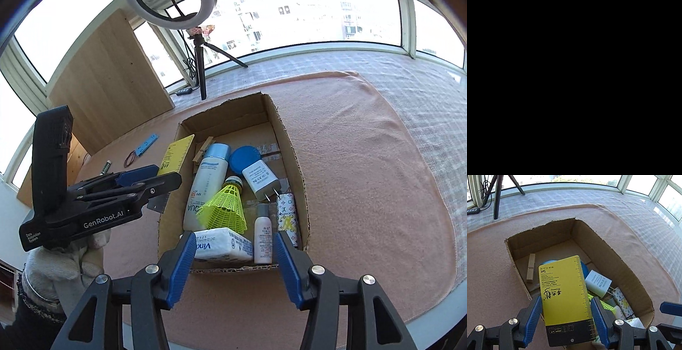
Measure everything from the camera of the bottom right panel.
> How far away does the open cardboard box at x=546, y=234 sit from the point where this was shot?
Roughly 243 millimetres
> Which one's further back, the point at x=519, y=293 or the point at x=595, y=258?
The point at x=595, y=258
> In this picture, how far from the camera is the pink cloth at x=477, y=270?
Roughly 198 millimetres
